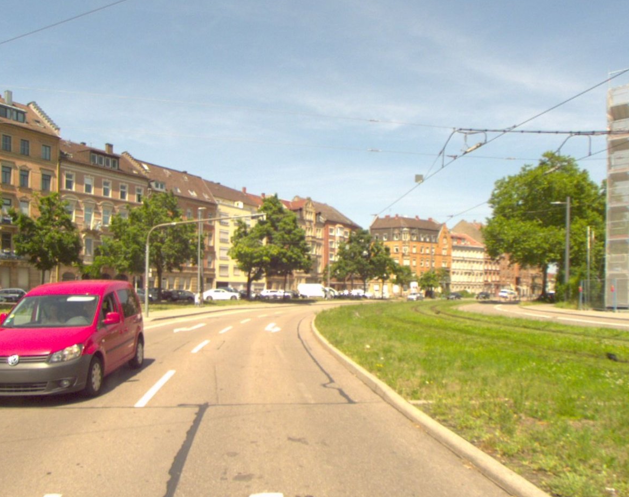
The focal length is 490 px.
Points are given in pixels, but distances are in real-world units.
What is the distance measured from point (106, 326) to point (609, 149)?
3370 centimetres

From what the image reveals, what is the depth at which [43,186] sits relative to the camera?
176 feet

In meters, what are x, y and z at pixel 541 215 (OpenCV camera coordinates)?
(26.98, -3.74, 66.15)

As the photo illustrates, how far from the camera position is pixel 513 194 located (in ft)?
202

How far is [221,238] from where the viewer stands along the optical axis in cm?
7675

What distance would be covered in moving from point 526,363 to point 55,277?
2091 inches

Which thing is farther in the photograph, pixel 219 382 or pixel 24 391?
pixel 219 382

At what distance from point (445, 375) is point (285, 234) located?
161ft

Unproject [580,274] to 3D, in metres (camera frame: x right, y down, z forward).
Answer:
(20.85, 2.32, 43.32)

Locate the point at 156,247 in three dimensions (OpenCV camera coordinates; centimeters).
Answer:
(-1442, -10, 4261)

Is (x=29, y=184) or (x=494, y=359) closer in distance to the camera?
(x=494, y=359)

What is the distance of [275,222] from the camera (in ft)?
192

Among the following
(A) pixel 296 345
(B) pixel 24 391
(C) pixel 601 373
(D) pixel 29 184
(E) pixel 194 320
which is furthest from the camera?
(D) pixel 29 184

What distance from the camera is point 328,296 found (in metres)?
70.7

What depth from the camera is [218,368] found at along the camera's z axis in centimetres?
1035

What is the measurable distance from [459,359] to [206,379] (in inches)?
211

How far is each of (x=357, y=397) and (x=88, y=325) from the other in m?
4.73

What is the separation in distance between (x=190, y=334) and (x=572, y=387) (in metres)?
13.5

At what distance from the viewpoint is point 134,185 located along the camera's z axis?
6206cm

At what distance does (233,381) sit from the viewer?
8.83 meters

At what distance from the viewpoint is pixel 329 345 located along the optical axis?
13.5 metres

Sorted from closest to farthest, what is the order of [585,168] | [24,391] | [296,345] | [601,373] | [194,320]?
[24,391] < [601,373] < [296,345] < [194,320] < [585,168]

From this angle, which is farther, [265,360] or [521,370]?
[265,360]
